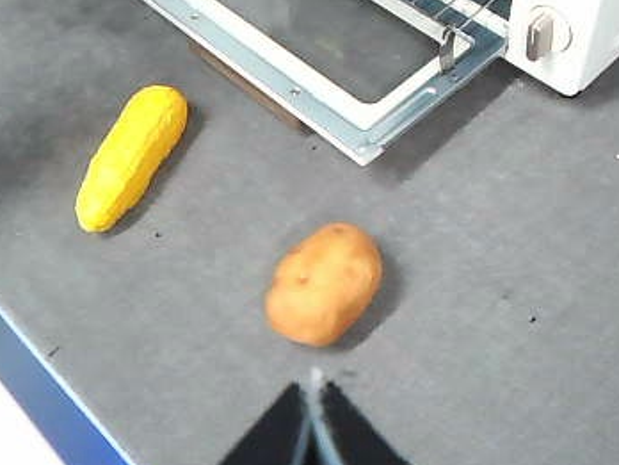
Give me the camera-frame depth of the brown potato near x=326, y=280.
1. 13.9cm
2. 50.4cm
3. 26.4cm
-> 2.
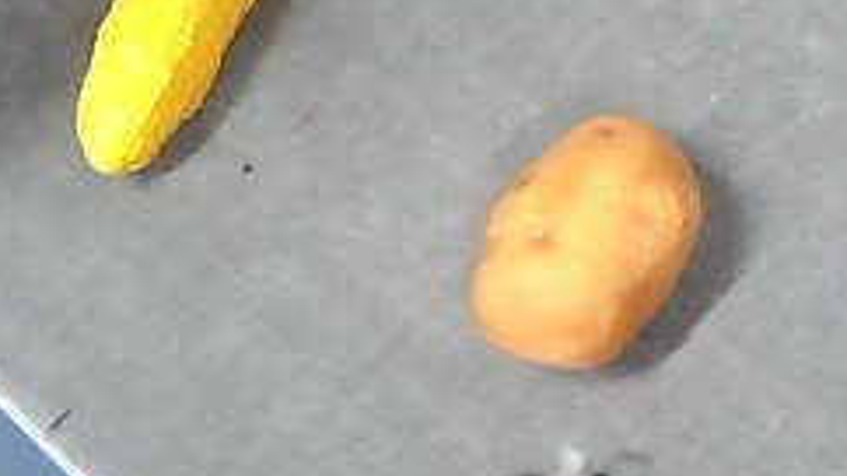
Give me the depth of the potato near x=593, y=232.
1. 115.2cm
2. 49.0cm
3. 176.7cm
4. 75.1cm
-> 2.
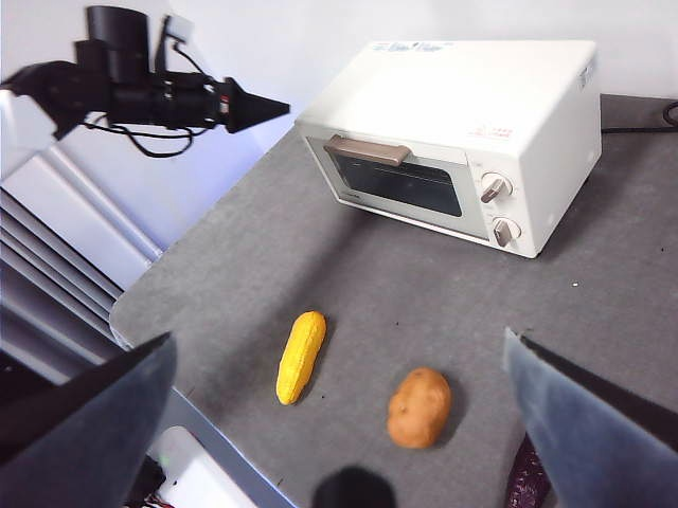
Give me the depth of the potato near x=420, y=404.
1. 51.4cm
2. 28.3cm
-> 1.
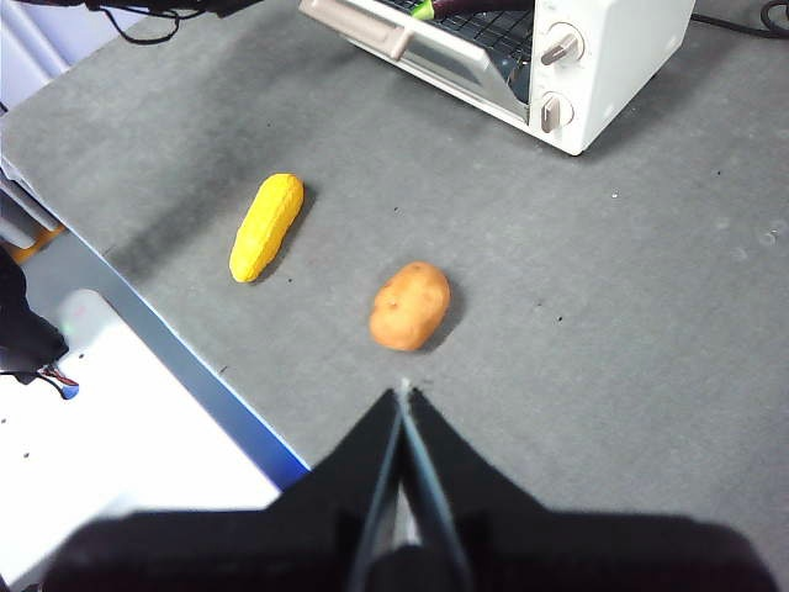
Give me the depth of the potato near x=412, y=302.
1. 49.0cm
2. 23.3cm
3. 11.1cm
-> 1.
